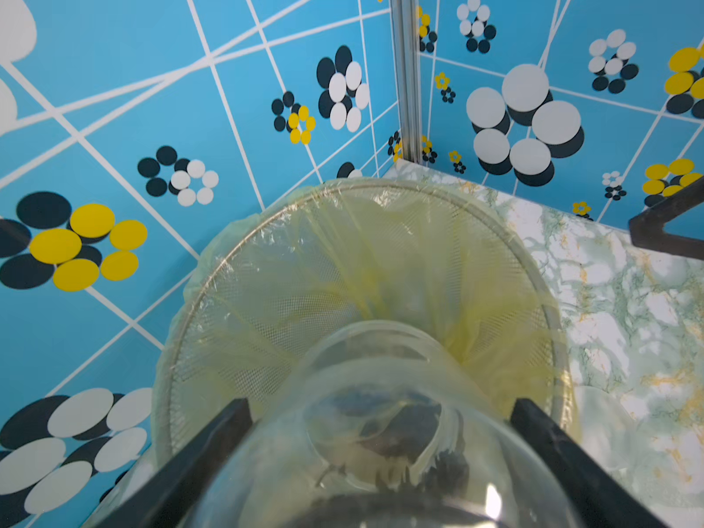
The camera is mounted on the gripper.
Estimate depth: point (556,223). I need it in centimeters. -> 54.0 cm
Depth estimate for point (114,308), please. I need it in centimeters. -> 36.4 cm
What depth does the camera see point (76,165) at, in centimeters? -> 28.4 cm
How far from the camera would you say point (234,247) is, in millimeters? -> 261 mm
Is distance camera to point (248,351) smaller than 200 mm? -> no
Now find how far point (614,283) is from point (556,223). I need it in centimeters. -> 13.9 cm
